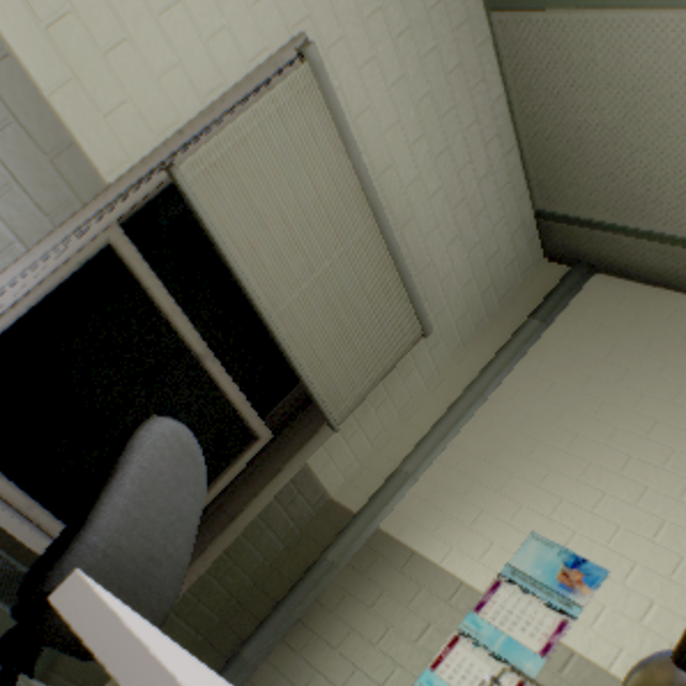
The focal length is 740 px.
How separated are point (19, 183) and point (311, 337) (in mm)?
1141

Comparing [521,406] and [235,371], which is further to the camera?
[521,406]

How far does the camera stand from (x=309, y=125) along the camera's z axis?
8.59ft

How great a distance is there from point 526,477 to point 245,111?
1723 millimetres

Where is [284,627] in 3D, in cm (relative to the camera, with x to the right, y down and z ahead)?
(-23, 114, 283)

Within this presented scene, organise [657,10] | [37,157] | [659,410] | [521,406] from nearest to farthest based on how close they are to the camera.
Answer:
[37,157] → [657,10] → [659,410] → [521,406]

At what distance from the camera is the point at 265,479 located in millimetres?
2992

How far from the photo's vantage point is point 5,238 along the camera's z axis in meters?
2.13

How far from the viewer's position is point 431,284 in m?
3.34

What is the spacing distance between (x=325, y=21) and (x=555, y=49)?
95 centimetres

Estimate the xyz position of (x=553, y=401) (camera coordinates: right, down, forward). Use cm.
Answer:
(93, 27, 317)

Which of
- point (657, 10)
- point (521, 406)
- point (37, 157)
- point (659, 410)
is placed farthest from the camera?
point (521, 406)

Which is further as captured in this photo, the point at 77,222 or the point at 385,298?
the point at 385,298

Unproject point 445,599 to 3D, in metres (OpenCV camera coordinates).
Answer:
(0.39, 0.98, 2.68)

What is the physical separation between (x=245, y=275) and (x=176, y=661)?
76.2 inches

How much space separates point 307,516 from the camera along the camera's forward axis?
3.21 metres

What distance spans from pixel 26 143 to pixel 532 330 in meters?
2.25

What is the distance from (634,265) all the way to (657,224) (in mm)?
301

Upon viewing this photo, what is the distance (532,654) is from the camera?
7.84ft

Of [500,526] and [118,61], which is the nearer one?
[118,61]

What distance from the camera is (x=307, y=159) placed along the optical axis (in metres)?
2.65

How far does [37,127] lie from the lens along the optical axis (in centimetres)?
212

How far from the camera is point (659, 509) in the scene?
260cm
